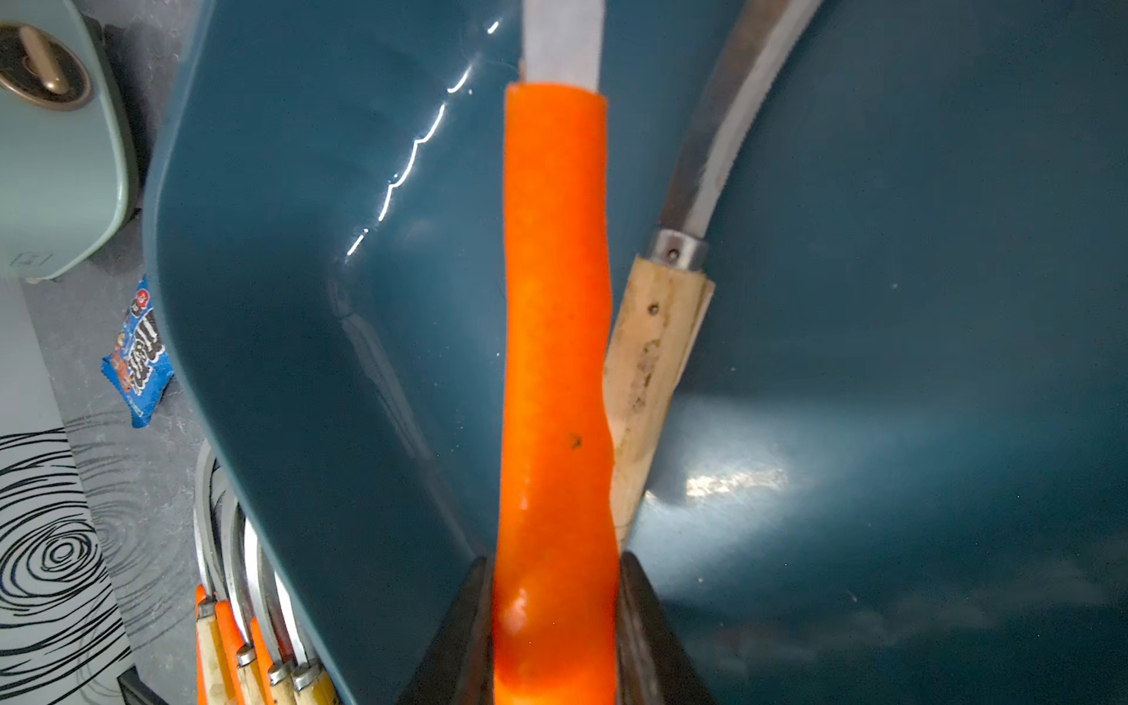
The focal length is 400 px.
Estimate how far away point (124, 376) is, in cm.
31.2
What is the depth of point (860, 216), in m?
0.10
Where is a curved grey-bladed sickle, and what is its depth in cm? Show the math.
Location: (769, 25)
Opposite edges: (701, 94), (753, 119)
Size in the image = √((753 − 701)² + (119 − 94)²) = 58 px
True size ≈ 1.4 cm
Depth = focal length × true size / size in the image = 400 × 1.4 / 58 = 9.7 cm
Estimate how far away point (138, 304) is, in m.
0.28
